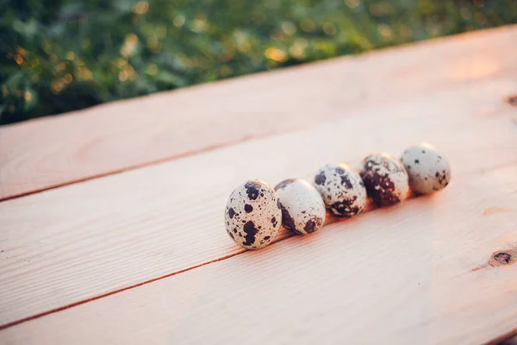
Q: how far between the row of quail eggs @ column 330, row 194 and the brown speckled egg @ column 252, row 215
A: 46 mm
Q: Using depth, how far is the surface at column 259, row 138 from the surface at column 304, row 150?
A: 30 mm
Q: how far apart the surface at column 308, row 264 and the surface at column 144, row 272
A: 77 mm
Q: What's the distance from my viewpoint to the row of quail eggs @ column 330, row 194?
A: 354 mm
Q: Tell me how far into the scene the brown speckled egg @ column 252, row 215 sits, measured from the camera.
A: 331 mm
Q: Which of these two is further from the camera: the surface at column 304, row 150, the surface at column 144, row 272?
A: the surface at column 304, row 150
